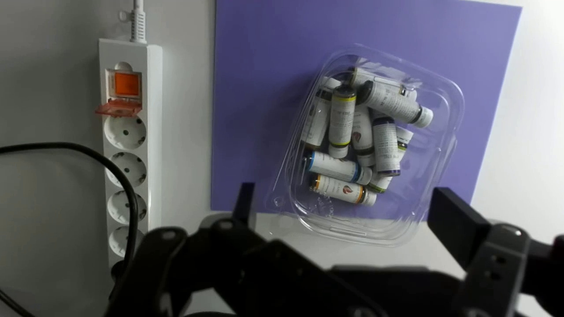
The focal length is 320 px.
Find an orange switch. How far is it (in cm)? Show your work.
Position in the image: (126, 79)
Edge pixels: (115, 84), (139, 84)
Apparent span = 139 - 115 = 24 px
True span ≈ 2.2 cm
Depth = focal length · true span / apparent span = 320 · 2.2 / 24 = 29.3 cm
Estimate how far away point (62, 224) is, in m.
0.385
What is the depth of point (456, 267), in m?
0.447
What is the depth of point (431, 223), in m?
0.160
